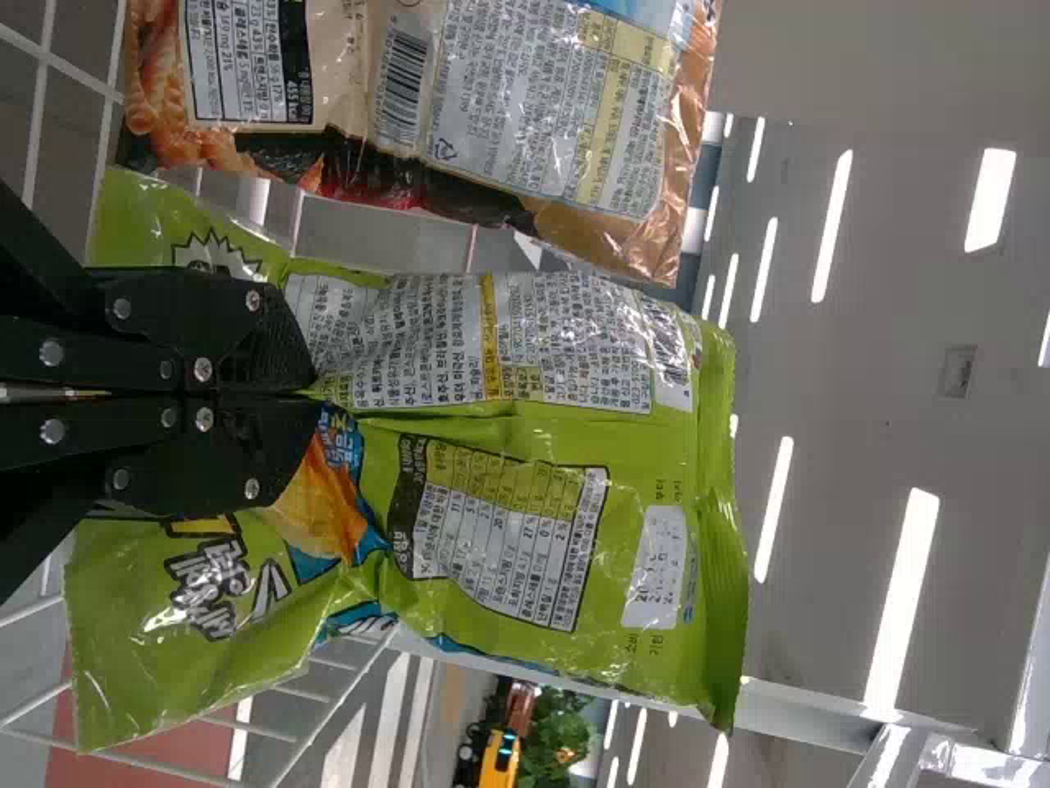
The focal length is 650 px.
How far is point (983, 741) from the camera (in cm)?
25.1
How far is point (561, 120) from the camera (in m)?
0.225
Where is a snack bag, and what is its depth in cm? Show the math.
Location: (545, 119)
Endpoints: (125, 55), (699, 143)
Size in the image = sqrt((699 - 125)^2 + (143 - 55)^2) = 581 px
Actual size: about 19.2 cm
Depth = focal length * actual size / size in the image = 650 * 19.2 / 581 = 21.5 cm
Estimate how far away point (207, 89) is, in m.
0.198
